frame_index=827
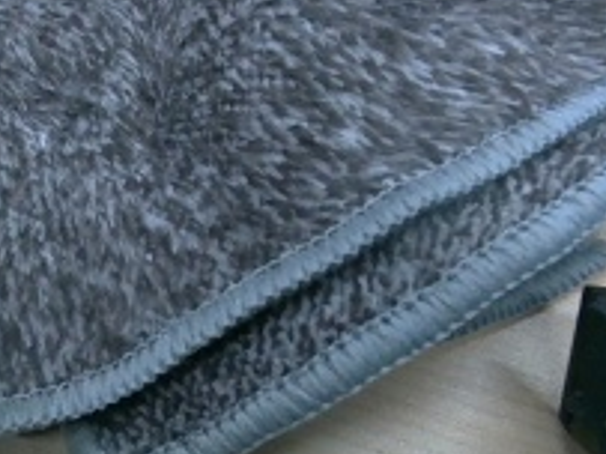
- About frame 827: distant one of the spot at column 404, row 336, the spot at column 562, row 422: spot at column 562, row 422
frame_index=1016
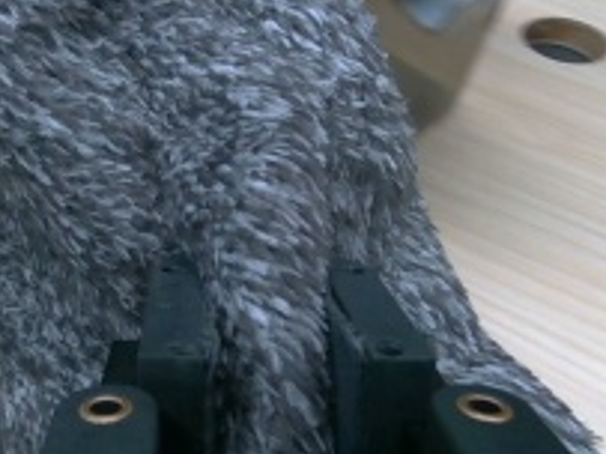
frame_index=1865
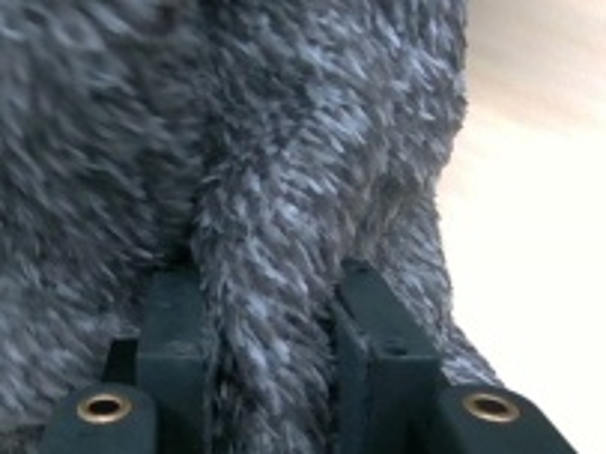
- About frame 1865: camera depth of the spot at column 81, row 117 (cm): 8.2
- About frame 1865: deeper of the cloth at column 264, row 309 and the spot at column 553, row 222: spot at column 553, row 222
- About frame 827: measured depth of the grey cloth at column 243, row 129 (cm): 9.4
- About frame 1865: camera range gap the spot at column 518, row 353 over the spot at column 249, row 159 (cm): 10.2
